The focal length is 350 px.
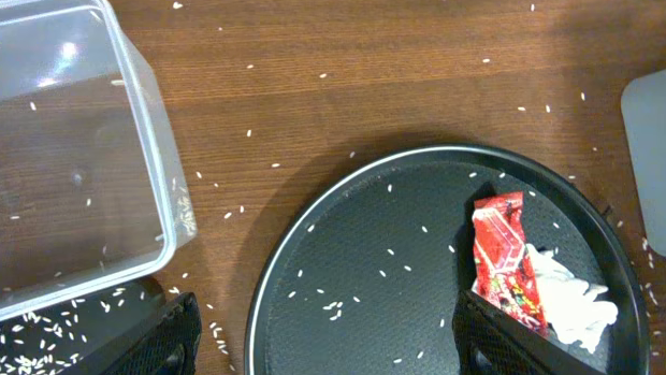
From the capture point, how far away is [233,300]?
0.308 m

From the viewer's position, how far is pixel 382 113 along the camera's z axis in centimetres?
33.1

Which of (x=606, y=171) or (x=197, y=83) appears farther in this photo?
(x=606, y=171)

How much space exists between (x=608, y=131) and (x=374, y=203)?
254 millimetres

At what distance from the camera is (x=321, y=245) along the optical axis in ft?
1.031

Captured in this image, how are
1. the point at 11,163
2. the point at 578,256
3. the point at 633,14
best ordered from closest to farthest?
the point at 11,163, the point at 578,256, the point at 633,14

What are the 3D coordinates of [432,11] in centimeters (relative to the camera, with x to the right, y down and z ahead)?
(9.8, -17.4, 34.3)

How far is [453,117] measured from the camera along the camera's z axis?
33.8 cm

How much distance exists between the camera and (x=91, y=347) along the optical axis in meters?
0.291

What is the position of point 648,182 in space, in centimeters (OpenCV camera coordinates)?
(30.8, -0.5, 34.1)

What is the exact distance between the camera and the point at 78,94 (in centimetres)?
30.4

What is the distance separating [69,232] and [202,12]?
23.0 centimetres

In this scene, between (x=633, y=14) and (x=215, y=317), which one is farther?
(x=633, y=14)

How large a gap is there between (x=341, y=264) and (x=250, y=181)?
111 millimetres

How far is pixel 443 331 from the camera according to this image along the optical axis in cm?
32.1

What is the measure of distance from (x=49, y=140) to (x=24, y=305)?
16.0 centimetres

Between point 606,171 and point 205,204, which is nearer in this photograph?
point 205,204

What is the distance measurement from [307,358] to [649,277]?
0.346 m

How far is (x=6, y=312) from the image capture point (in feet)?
0.665

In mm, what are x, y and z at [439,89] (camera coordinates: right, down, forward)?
(103, -95, 338)

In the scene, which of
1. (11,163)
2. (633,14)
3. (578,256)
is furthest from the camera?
(633,14)

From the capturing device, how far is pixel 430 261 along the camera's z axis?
323 millimetres

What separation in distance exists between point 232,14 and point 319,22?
8.2cm
